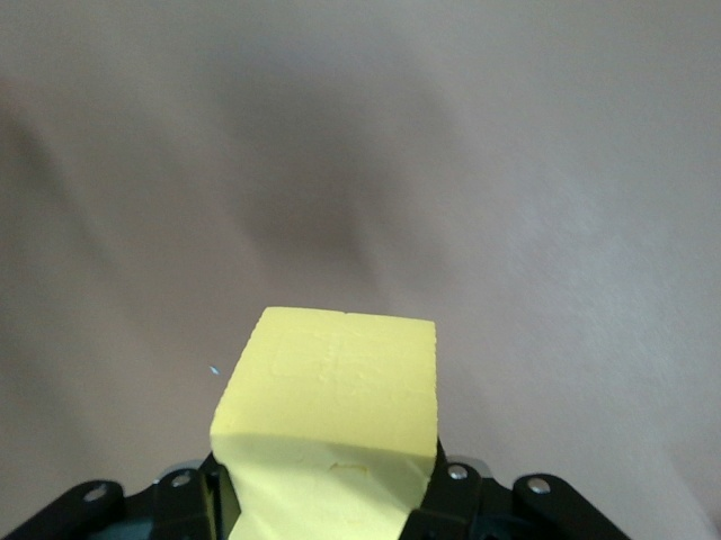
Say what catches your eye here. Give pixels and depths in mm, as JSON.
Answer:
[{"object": "yellow block", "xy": [332, 389], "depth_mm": 125}]

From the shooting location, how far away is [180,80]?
29.0cm

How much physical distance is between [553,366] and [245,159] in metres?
0.247

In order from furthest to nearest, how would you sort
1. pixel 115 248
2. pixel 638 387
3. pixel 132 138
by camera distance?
pixel 115 248 → pixel 132 138 → pixel 638 387

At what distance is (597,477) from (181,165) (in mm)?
359

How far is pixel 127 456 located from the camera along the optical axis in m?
0.379

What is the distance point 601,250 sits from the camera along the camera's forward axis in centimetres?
26.1

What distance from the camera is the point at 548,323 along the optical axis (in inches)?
10.93

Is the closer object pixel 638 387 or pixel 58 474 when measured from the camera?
pixel 638 387

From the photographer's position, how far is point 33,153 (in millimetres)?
328

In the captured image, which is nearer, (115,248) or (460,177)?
(460,177)

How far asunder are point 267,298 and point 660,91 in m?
0.272

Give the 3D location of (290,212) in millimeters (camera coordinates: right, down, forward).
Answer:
(-50, -41, 297)

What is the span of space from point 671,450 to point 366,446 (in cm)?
27.0

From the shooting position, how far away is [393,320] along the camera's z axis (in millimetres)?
153

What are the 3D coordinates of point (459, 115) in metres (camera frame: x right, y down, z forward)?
(0.057, -0.094, 0.261)

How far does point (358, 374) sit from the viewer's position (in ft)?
0.428

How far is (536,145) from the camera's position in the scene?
0.838 ft
